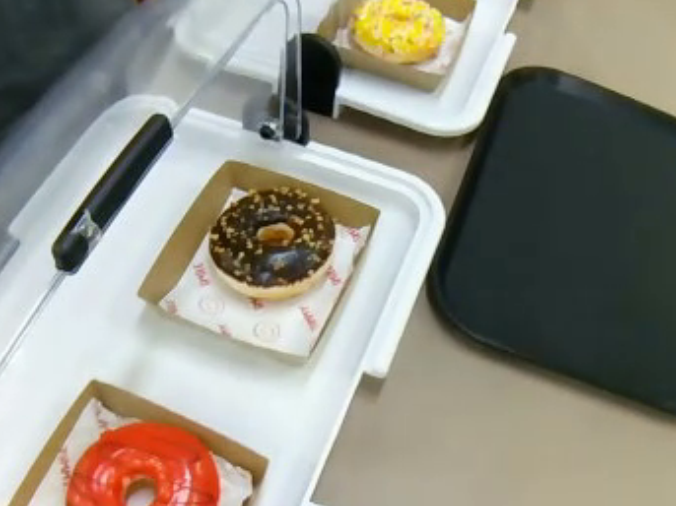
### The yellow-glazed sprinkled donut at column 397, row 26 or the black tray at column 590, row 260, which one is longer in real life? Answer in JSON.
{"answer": "black tray"}

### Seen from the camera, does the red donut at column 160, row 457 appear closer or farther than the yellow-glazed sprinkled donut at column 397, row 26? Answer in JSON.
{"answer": "closer"}

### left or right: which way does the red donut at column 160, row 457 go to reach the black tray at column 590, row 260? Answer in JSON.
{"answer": "right"}

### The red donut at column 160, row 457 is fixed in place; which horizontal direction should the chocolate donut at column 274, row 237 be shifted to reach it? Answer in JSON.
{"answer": "left"}

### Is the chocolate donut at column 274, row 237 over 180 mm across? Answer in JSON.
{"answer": false}

